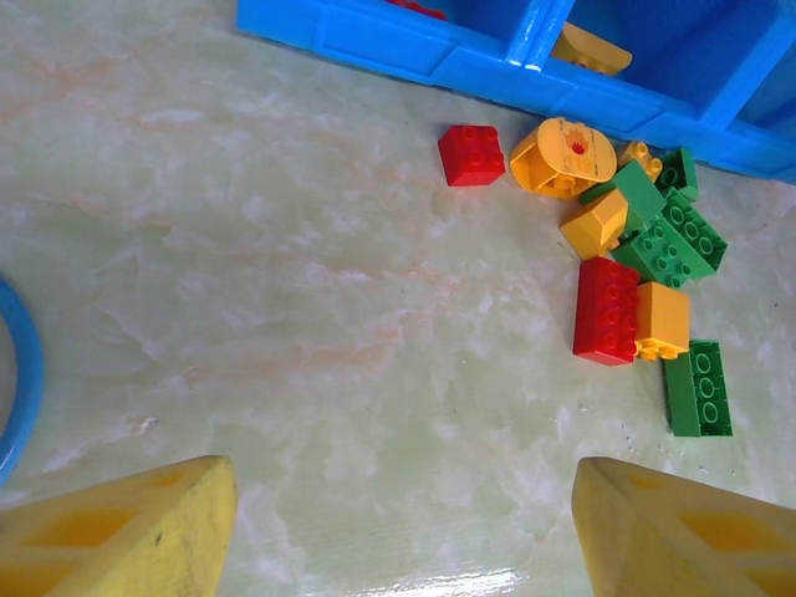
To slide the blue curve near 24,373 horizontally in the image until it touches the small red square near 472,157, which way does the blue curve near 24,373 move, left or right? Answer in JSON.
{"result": "right"}
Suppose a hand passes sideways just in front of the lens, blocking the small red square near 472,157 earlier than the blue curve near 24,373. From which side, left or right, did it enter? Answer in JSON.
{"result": "right"}
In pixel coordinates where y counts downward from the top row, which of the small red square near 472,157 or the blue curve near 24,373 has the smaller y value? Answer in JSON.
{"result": "the small red square"}
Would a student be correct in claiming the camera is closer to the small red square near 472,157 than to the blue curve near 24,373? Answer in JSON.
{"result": "no"}
